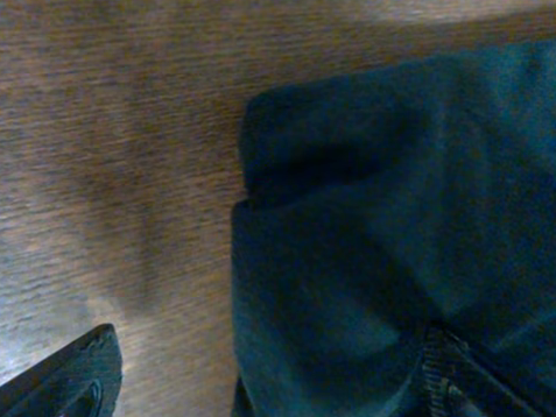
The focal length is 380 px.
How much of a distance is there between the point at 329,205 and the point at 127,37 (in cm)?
6.9

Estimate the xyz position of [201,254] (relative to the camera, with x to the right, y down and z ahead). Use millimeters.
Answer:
(-23, 14, 112)

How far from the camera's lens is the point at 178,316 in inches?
4.51

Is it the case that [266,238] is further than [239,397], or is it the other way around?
[239,397]

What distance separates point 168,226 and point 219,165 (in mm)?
22

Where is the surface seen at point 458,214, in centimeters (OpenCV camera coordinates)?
(6.4, 0.2, 13.4)

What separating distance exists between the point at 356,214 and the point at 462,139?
0.167 ft

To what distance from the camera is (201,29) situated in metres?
0.10

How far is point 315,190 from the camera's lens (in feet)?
0.36

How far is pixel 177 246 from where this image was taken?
10.9 centimetres

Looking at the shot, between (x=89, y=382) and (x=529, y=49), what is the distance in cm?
17.3

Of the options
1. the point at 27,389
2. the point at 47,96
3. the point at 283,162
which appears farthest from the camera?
the point at 283,162

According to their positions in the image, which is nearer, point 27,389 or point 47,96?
point 27,389

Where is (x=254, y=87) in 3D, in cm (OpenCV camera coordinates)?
(-0.7, -3.4, 10.6)

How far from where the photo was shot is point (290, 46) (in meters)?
0.11

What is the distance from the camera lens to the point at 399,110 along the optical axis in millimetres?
119

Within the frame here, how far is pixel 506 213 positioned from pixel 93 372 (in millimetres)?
147

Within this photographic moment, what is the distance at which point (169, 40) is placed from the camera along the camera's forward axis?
9.5cm

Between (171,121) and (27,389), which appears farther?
(171,121)

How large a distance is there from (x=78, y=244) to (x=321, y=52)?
0.282 ft

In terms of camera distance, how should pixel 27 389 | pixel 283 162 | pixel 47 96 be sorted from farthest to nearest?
1. pixel 283 162
2. pixel 47 96
3. pixel 27 389

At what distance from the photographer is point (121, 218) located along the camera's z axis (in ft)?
0.33

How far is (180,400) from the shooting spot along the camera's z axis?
122 mm
